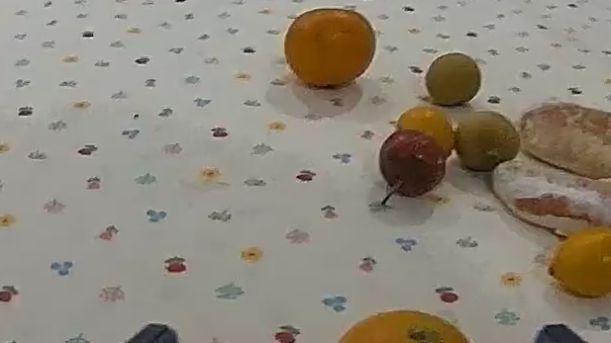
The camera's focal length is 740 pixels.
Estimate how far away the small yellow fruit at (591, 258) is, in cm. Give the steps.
Actual span ≈ 2.4 cm
Endpoints: (591, 228), (591, 298)
Span in the image = 298 - 228 = 70 px
Depth = focal length * actual span / span in the image = 740 * 2.4 / 70 = 25.4 cm
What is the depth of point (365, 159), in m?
0.306
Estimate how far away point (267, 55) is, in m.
0.383
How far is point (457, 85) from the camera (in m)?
0.352
